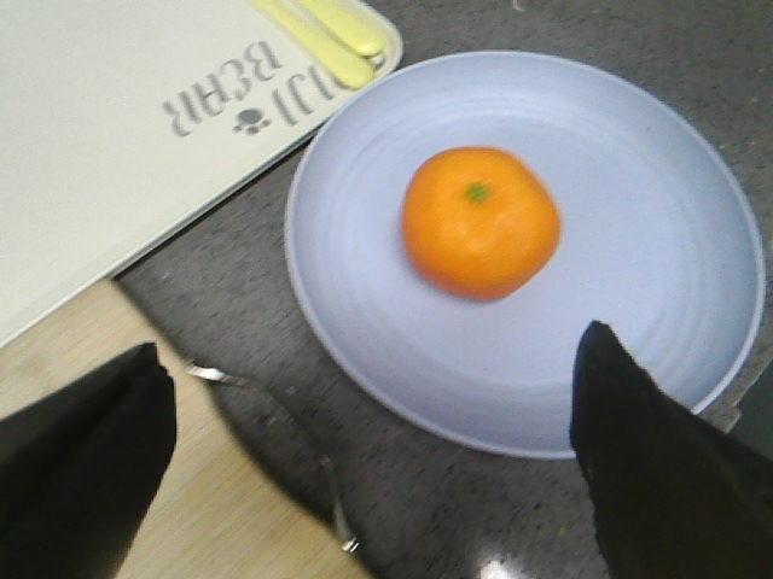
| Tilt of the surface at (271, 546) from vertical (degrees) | 89° |
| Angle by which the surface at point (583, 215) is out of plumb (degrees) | 90° |
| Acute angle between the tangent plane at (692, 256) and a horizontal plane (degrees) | 34° |
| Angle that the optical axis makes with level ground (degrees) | 66° |
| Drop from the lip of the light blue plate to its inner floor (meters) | 0.029 m |
